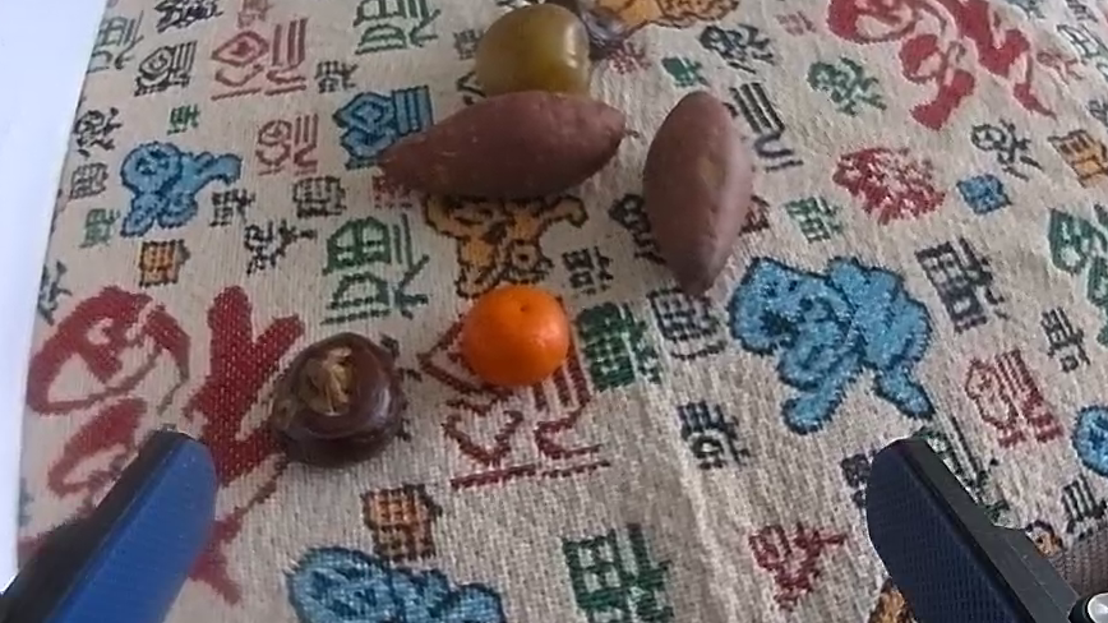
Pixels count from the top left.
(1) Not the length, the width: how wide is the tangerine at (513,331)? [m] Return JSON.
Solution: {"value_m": 0.035}
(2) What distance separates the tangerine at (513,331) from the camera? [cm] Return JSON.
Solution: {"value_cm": 23.9}
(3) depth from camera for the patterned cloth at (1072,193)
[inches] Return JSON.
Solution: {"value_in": 11.6}
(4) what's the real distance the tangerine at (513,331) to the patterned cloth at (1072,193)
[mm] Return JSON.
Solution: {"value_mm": 259}
